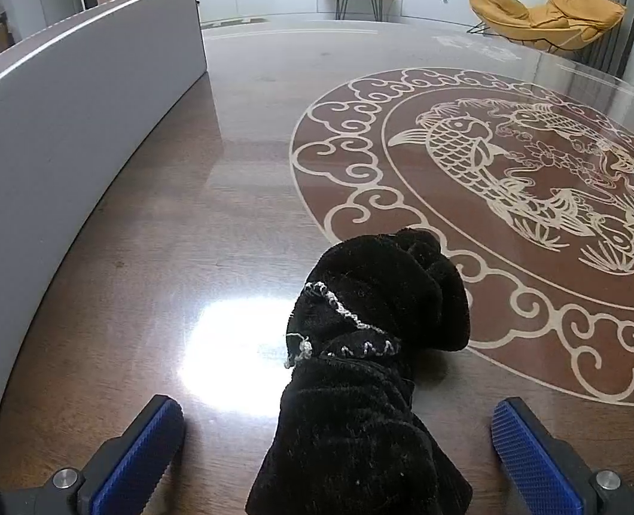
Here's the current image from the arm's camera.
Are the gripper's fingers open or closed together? The gripper's fingers are open.
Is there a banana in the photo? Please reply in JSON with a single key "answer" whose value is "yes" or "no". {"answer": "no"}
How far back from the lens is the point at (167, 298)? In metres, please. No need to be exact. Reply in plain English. It's 0.15 meters away.
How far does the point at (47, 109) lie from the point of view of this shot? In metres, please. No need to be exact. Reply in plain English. Somewhere near 0.15 meters.
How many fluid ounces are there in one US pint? 16 fluid ounces
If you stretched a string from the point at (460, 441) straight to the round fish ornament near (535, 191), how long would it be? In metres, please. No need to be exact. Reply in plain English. That's roughly 0.15 meters.
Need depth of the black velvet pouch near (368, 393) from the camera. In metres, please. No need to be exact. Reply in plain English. The black velvet pouch near (368, 393) sits about 0.08 meters away.
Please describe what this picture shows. A black velvet pouch with a black-and-white cord lies on a glossy brown surface between two blue-padded gripper fingers, near a round decorative fish design, with a yellow chair in the background.
